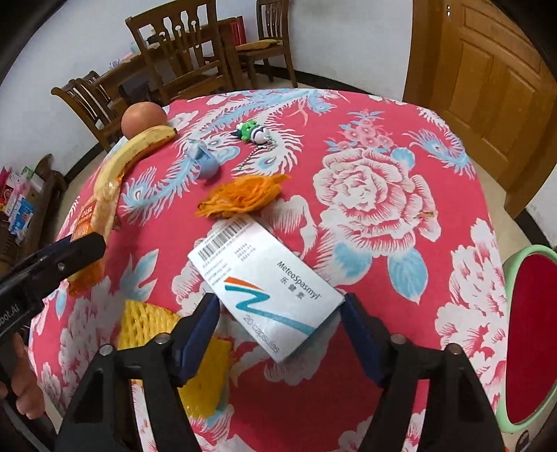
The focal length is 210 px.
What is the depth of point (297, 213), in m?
0.158
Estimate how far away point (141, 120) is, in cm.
21.7
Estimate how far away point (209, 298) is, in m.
0.109
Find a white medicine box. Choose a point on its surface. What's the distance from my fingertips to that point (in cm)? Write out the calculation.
Where the fingertips would meet: pixel (281, 300), depth ≈ 12.9 cm
White medicine box: pixel (265, 282), depth ≈ 11.4 cm
Forward = object depth − fingertip depth = 11.4 − 12.9 = -1.5 cm
Right of the fingertips ≈ -0.9 cm
Down from the fingertips ≈ -1.5 cm
Total distance = √(forward² + right² + down²) = √((-1.5)² + (-0.9)² + (-1.5)²) = 2.3 cm
